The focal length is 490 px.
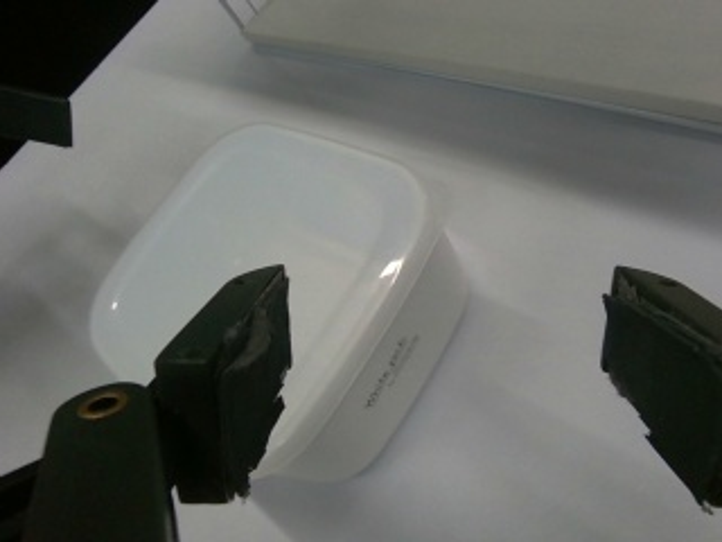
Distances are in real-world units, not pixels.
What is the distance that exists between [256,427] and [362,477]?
121mm

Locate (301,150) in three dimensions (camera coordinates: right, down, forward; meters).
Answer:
(-0.022, -0.046, 0.190)

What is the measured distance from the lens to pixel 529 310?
0.189m

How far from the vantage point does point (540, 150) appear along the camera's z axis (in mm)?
221

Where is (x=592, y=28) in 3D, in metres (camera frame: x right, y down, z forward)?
(0.108, -0.113, 0.219)

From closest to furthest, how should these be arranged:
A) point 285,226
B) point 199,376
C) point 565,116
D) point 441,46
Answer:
point 199,376, point 285,226, point 565,116, point 441,46

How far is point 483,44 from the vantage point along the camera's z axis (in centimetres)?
24.8

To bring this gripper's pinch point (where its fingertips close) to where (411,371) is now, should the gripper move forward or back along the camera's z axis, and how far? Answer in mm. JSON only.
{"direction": "forward", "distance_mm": 77}

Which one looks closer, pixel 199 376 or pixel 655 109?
pixel 199 376

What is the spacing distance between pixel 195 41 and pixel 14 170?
0.203 metres

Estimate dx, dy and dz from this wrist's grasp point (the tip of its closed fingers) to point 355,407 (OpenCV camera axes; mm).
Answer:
(-21, 40, 58)

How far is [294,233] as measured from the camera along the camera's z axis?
17.2 centimetres

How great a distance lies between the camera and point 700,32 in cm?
19.1

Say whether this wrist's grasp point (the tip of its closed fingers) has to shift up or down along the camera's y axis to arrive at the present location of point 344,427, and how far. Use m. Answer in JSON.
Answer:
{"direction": "down", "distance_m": 0.048}

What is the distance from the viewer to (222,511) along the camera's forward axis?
8.31 inches

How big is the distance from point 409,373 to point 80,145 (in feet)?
1.242

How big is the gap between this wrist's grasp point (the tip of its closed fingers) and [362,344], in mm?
38

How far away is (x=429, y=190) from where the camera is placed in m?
0.239

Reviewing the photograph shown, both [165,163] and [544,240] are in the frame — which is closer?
[544,240]

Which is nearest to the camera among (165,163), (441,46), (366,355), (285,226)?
(366,355)

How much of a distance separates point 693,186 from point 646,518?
0.123 meters

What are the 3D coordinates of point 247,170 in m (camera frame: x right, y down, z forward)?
(-0.045, -0.040, 0.201)

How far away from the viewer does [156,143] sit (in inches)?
14.80

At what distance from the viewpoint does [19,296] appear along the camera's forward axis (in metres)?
0.361

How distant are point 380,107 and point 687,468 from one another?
0.818 feet

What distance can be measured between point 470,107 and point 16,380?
314 mm

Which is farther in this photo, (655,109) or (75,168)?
(75,168)
